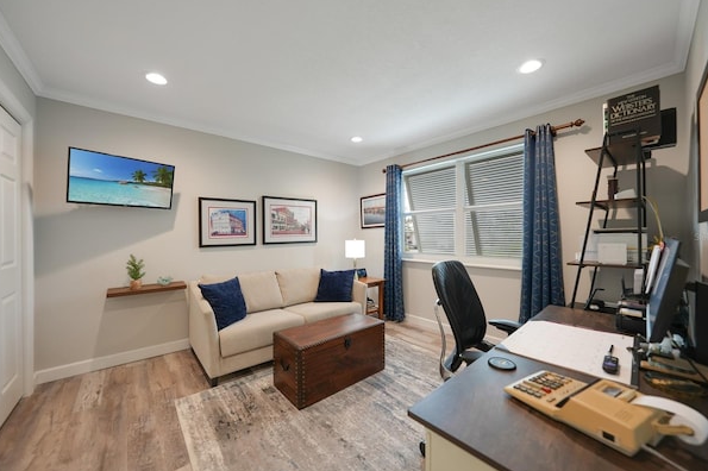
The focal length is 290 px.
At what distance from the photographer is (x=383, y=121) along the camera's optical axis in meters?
3.26

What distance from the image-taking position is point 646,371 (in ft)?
3.36

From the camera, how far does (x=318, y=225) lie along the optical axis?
4403mm

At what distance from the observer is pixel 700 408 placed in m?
0.82

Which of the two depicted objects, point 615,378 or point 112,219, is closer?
point 615,378

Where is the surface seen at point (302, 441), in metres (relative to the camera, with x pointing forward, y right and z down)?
(1.79, -0.32, 1.29)

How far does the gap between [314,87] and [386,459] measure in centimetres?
277

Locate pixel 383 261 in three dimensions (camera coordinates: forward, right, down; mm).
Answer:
(4441, 461, 399)

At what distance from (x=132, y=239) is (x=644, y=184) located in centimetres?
455

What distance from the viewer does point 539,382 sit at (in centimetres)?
88

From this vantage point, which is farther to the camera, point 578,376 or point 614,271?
point 614,271

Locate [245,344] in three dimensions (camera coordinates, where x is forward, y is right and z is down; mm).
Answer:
(2570, -967, 975)

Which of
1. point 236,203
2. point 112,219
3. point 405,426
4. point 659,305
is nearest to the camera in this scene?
point 659,305

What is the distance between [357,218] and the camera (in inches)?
193

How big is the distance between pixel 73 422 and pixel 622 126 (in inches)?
166

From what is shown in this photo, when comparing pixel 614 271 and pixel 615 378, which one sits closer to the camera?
pixel 615 378

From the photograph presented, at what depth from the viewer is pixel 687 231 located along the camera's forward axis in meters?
2.07

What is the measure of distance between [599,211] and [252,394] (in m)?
3.36

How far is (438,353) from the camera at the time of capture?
9.98 ft

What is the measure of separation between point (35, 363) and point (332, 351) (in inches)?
101

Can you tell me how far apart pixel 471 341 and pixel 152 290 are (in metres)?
2.90

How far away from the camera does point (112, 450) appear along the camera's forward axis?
5.69 feet

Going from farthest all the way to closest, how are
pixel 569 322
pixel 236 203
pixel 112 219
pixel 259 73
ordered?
pixel 236 203 > pixel 112 219 > pixel 259 73 > pixel 569 322
